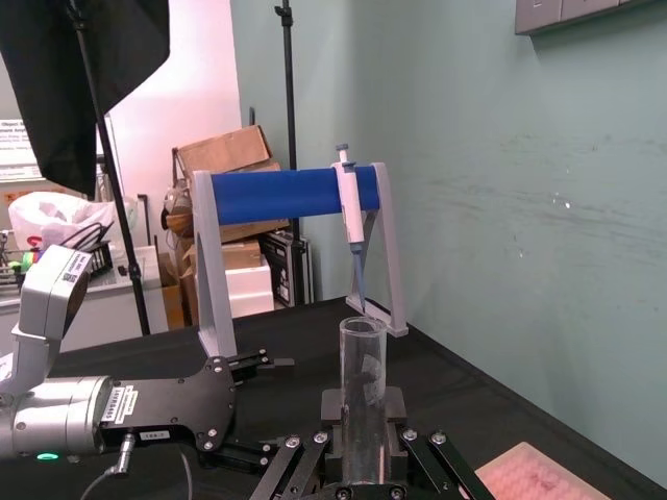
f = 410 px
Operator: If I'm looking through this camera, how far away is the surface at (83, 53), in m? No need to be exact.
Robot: 0.90 m
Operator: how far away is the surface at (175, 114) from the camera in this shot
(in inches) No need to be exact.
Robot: 94 in
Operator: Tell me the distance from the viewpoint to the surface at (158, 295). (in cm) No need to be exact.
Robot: 118 cm
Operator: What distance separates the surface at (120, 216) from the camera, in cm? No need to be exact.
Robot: 102 cm
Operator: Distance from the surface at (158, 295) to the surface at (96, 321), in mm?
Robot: 172 mm
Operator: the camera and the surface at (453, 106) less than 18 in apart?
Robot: no
